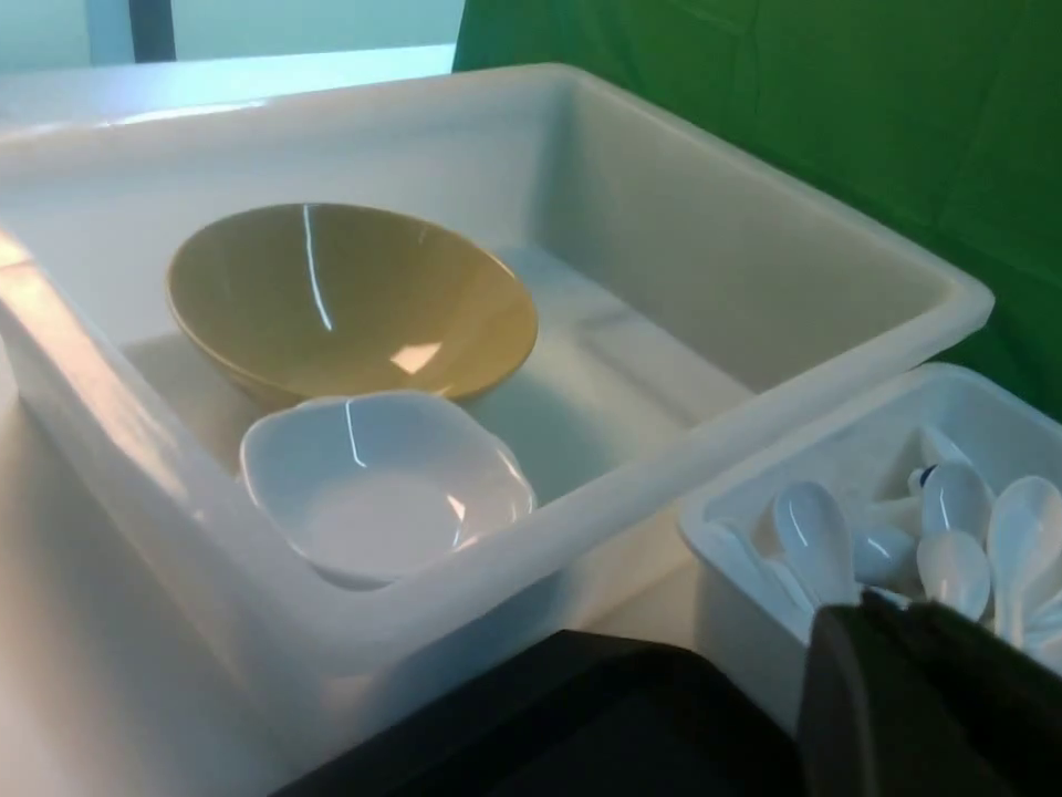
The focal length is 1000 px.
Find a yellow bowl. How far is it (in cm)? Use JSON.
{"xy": [336, 300], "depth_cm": 70.0}
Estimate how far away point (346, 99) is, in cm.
70.7
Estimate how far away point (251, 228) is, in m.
0.679
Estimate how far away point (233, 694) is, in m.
0.482
